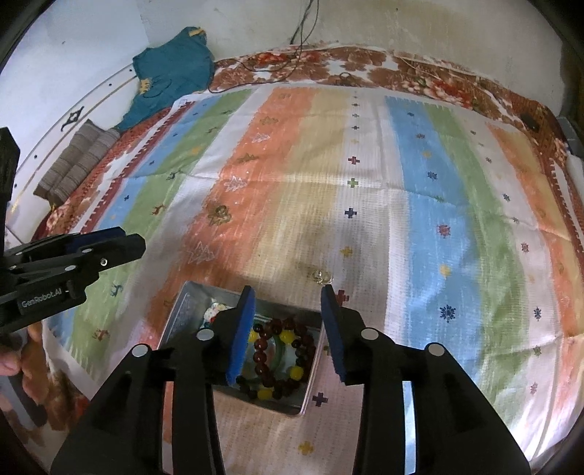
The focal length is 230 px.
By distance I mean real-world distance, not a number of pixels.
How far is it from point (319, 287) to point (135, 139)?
74.4cm

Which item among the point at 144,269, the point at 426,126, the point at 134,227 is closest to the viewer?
the point at 144,269

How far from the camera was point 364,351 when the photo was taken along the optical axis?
73mm

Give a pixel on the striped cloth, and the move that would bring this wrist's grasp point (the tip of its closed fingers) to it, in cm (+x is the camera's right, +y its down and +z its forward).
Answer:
(402,204), offset (15.6, -8.5, 16.1)

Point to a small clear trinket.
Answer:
(321,277)

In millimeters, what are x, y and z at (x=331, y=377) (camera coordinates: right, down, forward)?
(39, 137, 191)

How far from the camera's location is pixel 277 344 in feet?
0.66

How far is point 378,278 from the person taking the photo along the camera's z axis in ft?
0.79

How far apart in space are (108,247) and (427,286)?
0.31 m

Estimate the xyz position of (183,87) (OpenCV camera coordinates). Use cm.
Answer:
(-41.5, -57.8, 64.1)

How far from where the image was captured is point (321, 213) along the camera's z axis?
0.994 feet

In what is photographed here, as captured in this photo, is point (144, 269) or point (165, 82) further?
point (165, 82)

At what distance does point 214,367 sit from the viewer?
65 millimetres

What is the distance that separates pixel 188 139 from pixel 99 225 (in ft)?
0.97

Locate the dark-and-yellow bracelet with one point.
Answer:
(281, 360)

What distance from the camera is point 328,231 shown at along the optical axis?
0.29 meters

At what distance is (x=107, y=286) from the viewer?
0.27 metres

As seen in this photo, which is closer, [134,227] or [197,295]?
[197,295]

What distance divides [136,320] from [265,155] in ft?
1.13

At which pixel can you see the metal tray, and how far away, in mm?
[175, 318], 186 mm

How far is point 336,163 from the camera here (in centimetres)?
34.9
